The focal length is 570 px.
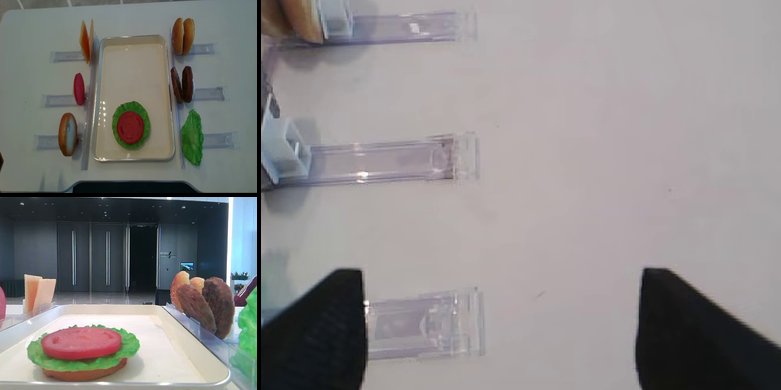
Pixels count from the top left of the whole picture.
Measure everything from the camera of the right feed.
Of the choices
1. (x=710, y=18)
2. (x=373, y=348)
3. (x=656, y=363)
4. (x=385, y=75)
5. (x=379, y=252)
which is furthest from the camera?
(x=710, y=18)

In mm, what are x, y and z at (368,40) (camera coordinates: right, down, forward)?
(-130, -132, 484)

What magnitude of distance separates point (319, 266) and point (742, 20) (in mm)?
398

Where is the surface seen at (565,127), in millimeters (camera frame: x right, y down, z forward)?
(33, -51, 426)

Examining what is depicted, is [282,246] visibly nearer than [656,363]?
No

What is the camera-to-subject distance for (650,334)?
114 mm

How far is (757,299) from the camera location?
1.136 feet

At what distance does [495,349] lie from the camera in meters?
0.326

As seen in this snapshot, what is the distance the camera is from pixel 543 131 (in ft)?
1.390

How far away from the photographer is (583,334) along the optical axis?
0.331 metres

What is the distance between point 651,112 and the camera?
43.6 cm

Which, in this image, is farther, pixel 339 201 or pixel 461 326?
pixel 339 201

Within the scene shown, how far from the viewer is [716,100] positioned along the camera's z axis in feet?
1.455

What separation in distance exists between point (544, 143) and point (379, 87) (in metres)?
0.142

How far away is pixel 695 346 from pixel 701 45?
0.433 metres

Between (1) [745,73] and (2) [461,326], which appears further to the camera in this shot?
(1) [745,73]

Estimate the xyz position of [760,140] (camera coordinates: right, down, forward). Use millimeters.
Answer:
(172, -39, 420)

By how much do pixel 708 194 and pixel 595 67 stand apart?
0.468ft

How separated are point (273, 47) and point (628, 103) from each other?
0.297 m

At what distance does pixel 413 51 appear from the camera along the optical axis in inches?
18.74

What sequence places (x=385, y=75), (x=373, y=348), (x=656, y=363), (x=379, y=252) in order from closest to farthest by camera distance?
(x=656, y=363), (x=373, y=348), (x=379, y=252), (x=385, y=75)

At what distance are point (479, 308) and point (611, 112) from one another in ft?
0.615

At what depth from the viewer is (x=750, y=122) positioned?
1.412 ft
